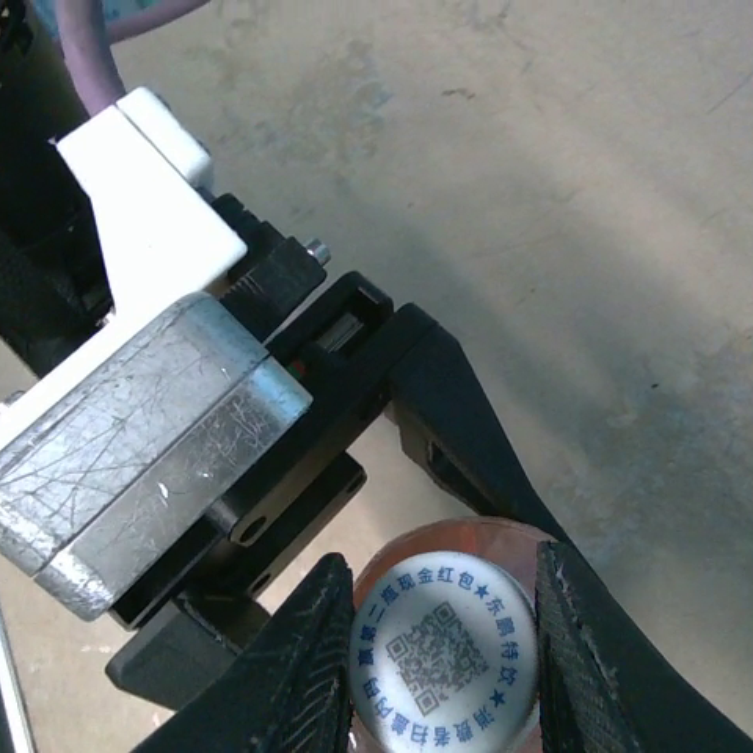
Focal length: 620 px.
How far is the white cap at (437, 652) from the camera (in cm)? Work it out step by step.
Physical size ≈ 2.6 cm
Edges: (350, 652), (535, 652)
Size in pixels = 535 − 350 = 185 px
Distance = focal length × physical size / size in pixels = 620 × 2.6 / 185 = 8.7 cm
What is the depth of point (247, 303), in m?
0.095
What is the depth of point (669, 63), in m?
0.386
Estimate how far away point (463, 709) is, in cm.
8.3
